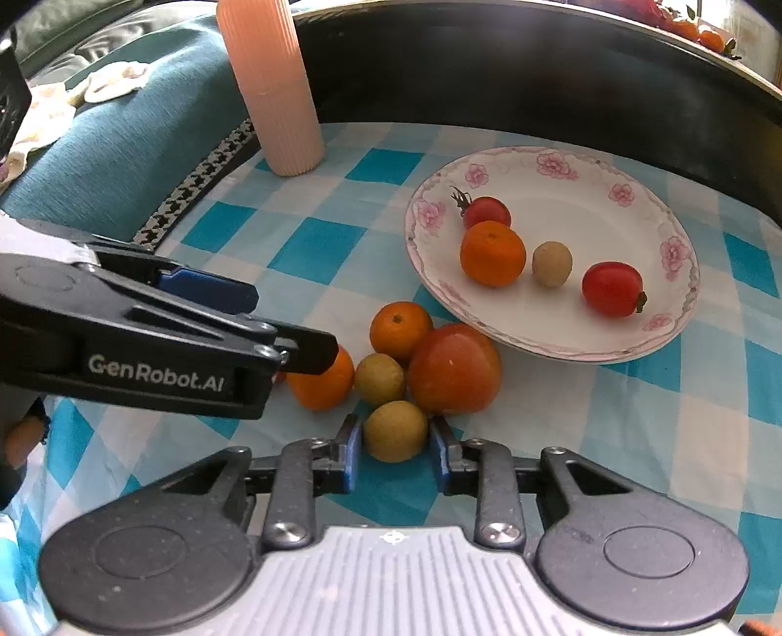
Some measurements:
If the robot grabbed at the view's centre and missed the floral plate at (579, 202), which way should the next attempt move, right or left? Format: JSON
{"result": "right"}
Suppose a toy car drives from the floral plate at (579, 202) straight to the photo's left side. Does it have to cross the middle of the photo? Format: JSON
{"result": "yes"}
